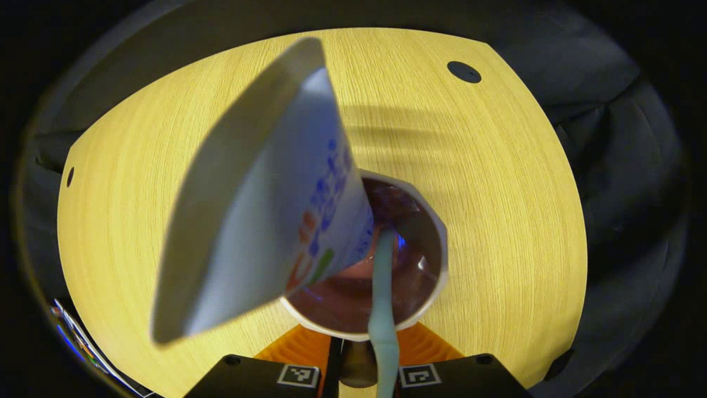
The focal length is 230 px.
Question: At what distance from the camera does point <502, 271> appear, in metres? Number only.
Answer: 0.225

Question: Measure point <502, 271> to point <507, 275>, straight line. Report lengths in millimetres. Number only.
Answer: 13

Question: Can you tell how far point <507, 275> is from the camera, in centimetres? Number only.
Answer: 22.4

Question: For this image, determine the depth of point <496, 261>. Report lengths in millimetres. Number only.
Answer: 228

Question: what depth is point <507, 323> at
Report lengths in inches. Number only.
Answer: 8.1

